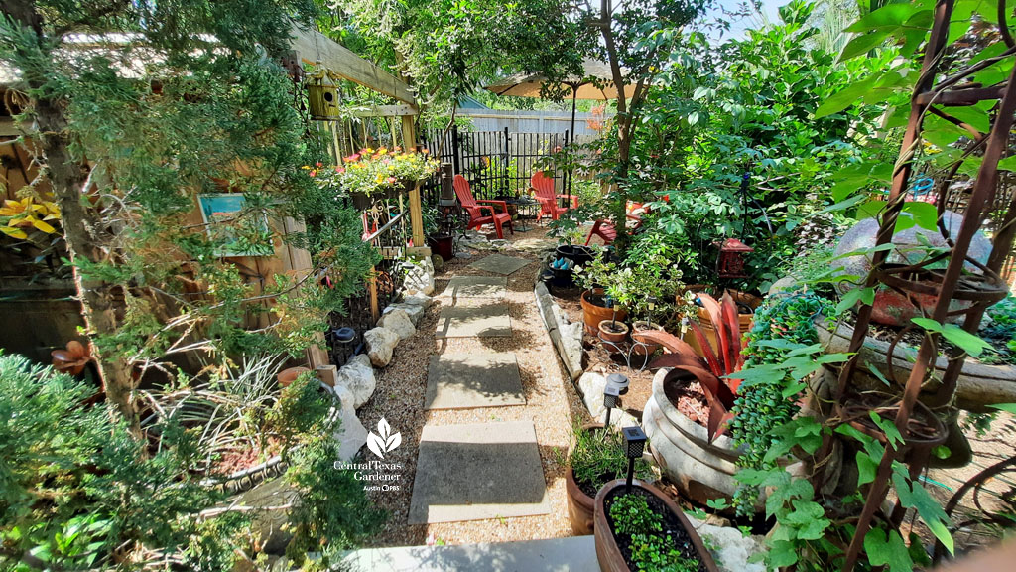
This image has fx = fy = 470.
(1) how far is the metal lantern at (633, 450) from the flagstone stepping stone at (477, 474) in real life
Give it in centimeters. No need to be exact.
Solution: about 89 cm
(2) How far is the terracotta pot at (579, 498) located from the hanging flower basket at (375, 174), in centimeters? No need to be exact.
Solution: about 243 cm
(3) How far away from the viewer does the flagstone stepping stone at (477, 474) sit, in centimeters? No need to be exact.
Solution: about 219 cm
(4) Say which is nearer to the lens: the hanging flower basket or the metal lantern at (633, 450).
Solution: the metal lantern
(5) Which is the closer of the two, point (260, 484) or the terracotta pot at (579, 498)?
Solution: point (260, 484)
(6) Estimate the distance between the camera and point (135, 53). Give it in centimeters. No need to be exact.
Solution: about 108 cm
